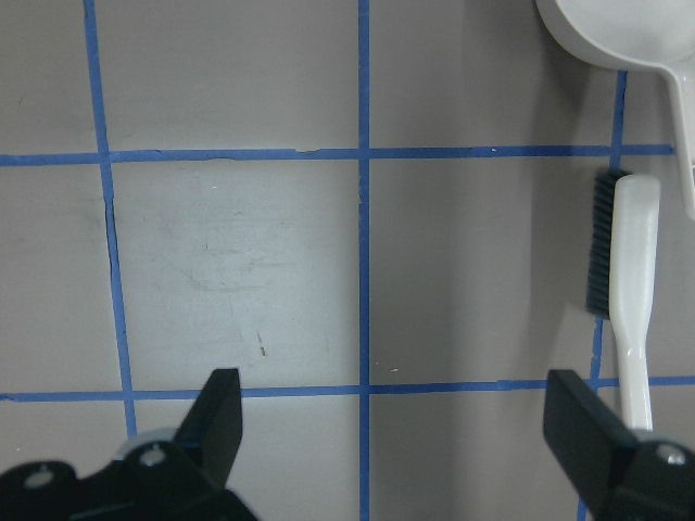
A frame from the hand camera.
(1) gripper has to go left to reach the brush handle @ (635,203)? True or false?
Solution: false
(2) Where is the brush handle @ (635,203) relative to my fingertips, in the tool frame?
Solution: right: 0.222 meters, up: 0.028 meters and forward: 0.294 meters
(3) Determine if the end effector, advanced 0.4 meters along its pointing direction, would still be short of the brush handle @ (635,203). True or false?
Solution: false
